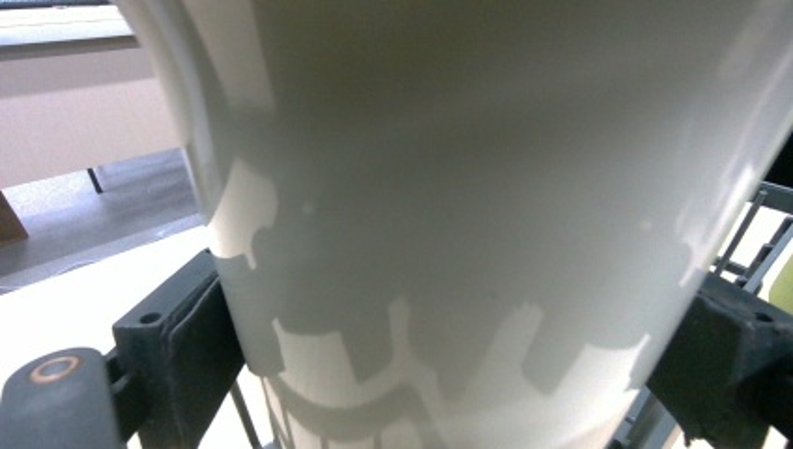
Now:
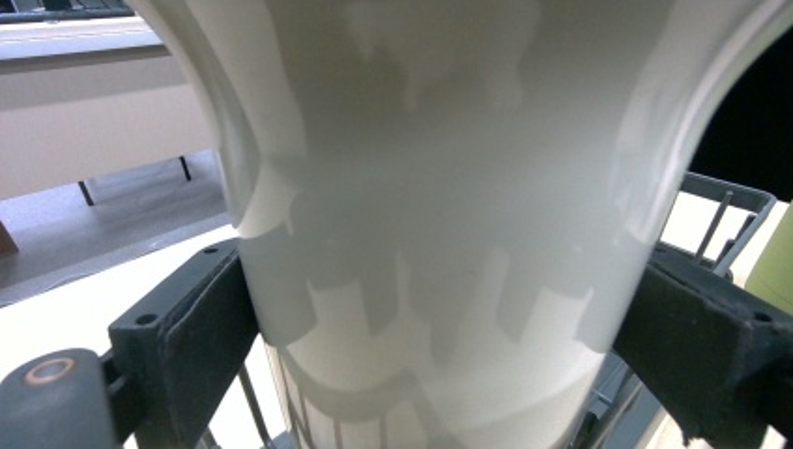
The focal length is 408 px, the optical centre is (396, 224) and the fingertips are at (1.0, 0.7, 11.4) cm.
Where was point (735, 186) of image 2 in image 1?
[773, 186]
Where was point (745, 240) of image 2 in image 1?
[783, 245]
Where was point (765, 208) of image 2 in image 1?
out of view
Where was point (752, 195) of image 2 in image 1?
[790, 196]
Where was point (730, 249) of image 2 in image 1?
[767, 255]
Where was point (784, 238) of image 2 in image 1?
out of view
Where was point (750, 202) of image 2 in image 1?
[787, 204]
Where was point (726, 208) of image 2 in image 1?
[758, 209]
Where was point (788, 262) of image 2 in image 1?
out of view
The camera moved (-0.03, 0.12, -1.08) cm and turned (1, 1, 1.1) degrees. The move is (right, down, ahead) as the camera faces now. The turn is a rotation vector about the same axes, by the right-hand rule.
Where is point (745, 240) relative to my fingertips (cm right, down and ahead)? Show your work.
In image 1: (783, 245)
Lens distortion: small
Without the rotation = (783, 245) rotated by (-1, -1, -1.1) degrees = (770, 244)
Disparity in x = 770 - 745 = 25 px
Pixels from centre = 770 - 396 = 374 px
Depth = (focal length * move right - pixels from centre * move ahead) / disparity = (408 * (-0.03) - 374 * (-1.08)) / 25 = (-12.24 - (-403.92)) / 25 = 391.68 / 25 = 15.7 cm
Right of the camera ≈ 13.6 cm
Down from the camera ≈ 0.6 cm
Offset = (right, down, depth) - fingertips = (13.6, 0.6, 15.7) - (1.0, 0.7, 11.4) = (12.6, -0.1, 4.3) cm
Between the fingers? no
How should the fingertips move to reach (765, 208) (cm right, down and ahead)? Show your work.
In image 1: out of view, so can't triangulate
Estimated depth ≈ 16.6 cm
Right of the camera ≈ 15.2 cm
Down from the camera ≈ -0.7 cm
Offset = (right, down, depth) - fingertips = (15.2, -0.7, 16.6) - (1.0, 0.7, 11.4) = (14.2, -1.4, 5.2) cm
Between the fingers? no
